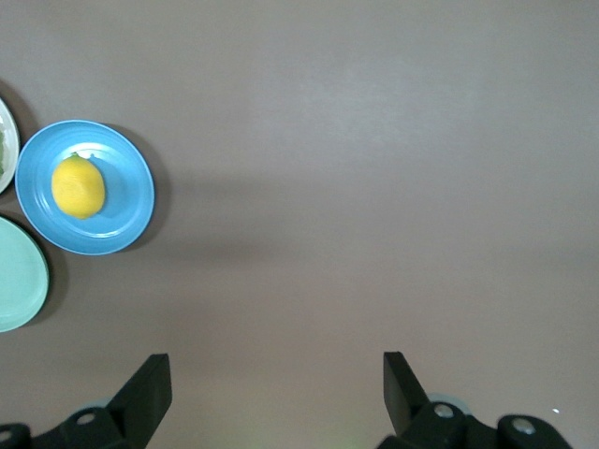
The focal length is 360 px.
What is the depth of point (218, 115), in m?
0.528
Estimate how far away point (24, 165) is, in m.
0.519
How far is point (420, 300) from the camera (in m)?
0.599
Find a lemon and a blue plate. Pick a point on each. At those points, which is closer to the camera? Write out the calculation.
Lemon: at (78, 182), depth ~ 48.3 cm
Blue plate: at (109, 231), depth ~ 55.6 cm
Depths: 48.3 < 55.6
Closer to the camera: lemon
